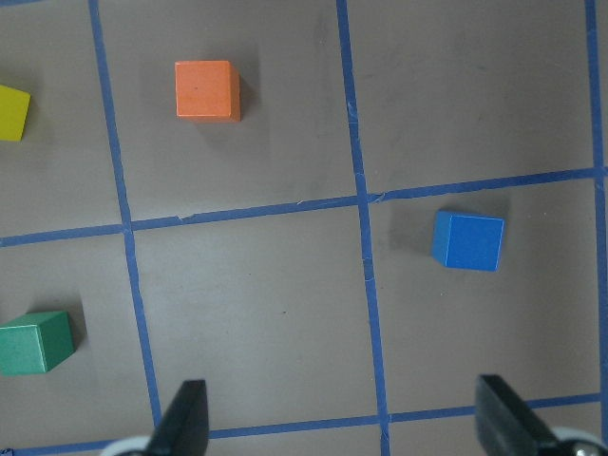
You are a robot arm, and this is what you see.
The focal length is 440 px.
Query: How far from the camera would you say pixel (325, 365) is? (Unit: cm)
Result: 47.2 centimeters
Query: Let me know the depth of pixel (210, 298). (Unit: cm)
Result: 46.7 centimeters
Query: Let me know the depth of pixel (522, 380). (Unit: cm)
Result: 46.8 centimeters
Query: I'd like the distance from the camera to pixel (144, 432). (Unit: cm)
Result: 48.8 centimeters
Query: So how far away from us is pixel (248, 208) in this picture? (Unit: cm)
Result: 45.4 centimeters
Query: Tell me the distance between the camera and pixel (370, 120). (Unit: cm)
Result: 43.9 centimeters
Query: Quick check: how far is pixel (144, 432) from pixel (248, 208)? (Unit: cm)
Result: 27.6 centimeters
